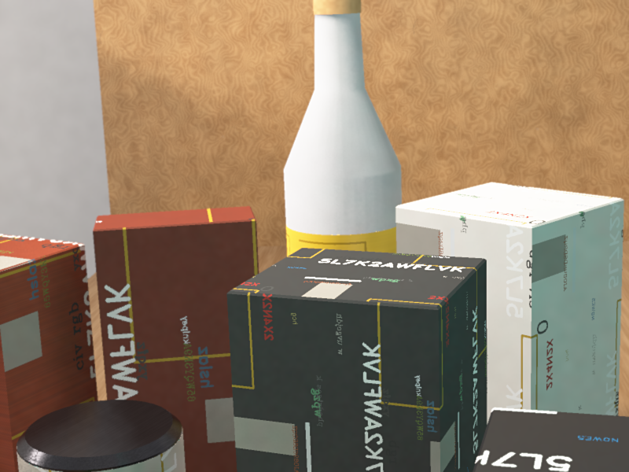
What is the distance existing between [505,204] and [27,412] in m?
0.274

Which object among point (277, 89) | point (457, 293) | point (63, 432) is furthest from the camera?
point (277, 89)

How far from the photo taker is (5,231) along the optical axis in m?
3.376

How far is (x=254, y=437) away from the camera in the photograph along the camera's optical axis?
37.8 centimetres

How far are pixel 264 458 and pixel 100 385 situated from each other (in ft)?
1.673

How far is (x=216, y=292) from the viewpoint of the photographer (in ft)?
1.928

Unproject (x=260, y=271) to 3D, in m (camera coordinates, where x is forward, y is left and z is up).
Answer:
(1.193, 0.059, -0.038)

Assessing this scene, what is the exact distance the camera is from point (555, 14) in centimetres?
121.4

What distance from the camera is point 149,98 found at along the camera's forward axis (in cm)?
127.9

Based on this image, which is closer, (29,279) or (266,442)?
(266,442)

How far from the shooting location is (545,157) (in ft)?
4.104

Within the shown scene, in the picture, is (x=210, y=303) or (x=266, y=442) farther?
(x=210, y=303)

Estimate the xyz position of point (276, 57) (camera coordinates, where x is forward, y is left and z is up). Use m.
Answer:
(1.254, 0.044, 0.205)

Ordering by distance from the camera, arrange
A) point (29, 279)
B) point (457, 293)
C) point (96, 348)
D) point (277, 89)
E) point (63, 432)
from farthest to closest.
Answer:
point (277, 89) → point (96, 348) → point (29, 279) → point (63, 432) → point (457, 293)

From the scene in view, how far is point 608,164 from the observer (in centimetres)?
124.6

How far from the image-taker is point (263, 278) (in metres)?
0.384

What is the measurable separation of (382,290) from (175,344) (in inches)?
9.90

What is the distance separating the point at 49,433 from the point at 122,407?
0.039 m

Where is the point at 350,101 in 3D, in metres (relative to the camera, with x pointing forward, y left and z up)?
(0.679, -0.022, 0.084)

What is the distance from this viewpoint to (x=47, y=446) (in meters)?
0.474

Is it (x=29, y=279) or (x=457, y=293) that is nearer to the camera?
(x=457, y=293)

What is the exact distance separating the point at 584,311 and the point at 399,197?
8.32 inches

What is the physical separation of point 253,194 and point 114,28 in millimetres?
251
